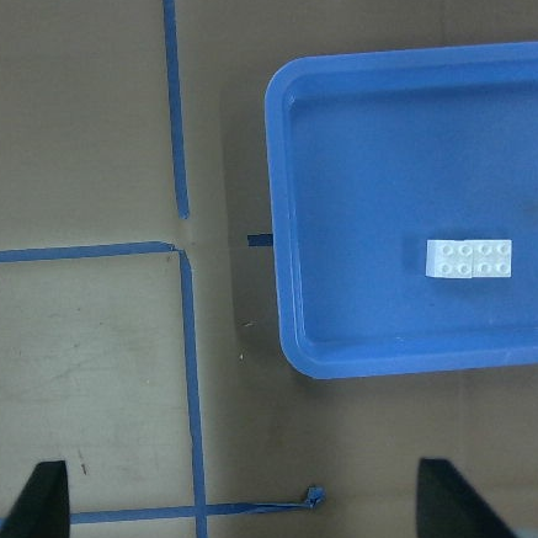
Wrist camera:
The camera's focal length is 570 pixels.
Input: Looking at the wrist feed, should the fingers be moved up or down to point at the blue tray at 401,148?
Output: up
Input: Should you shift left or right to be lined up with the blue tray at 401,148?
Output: right
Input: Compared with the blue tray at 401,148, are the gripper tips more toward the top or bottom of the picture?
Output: bottom
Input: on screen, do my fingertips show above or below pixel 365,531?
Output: above
